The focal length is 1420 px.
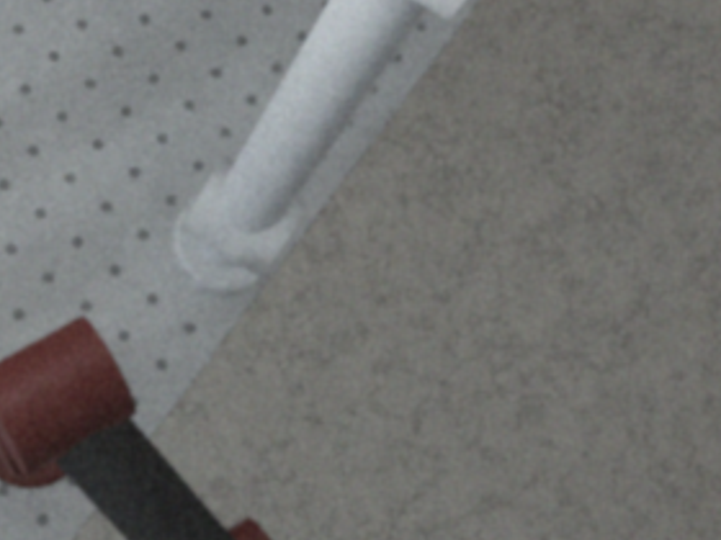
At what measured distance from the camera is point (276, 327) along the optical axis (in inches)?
87.36

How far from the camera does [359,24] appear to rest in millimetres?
1036

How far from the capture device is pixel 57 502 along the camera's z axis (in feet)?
4.54

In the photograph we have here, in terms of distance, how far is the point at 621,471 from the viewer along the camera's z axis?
230.9 centimetres

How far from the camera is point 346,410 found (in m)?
2.22
